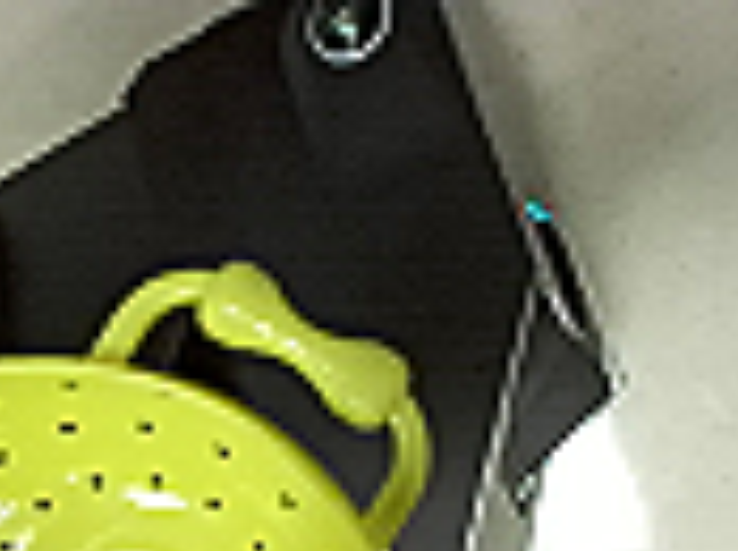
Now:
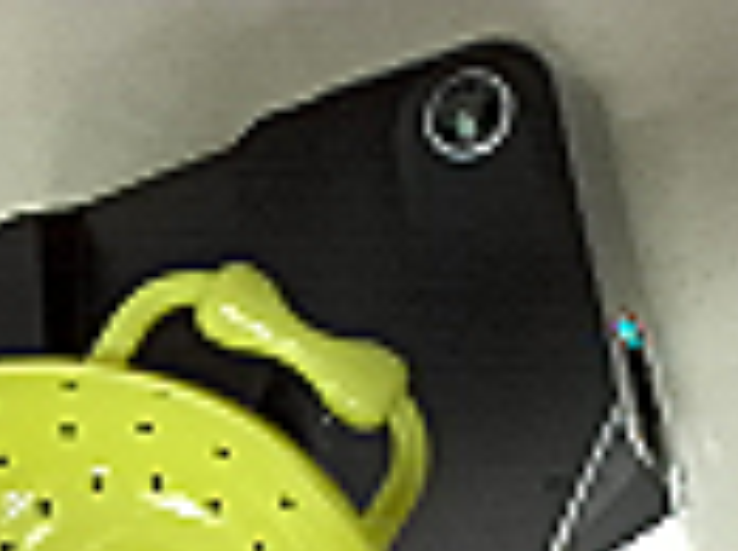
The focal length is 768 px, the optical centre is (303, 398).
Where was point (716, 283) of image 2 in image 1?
[640, 217]
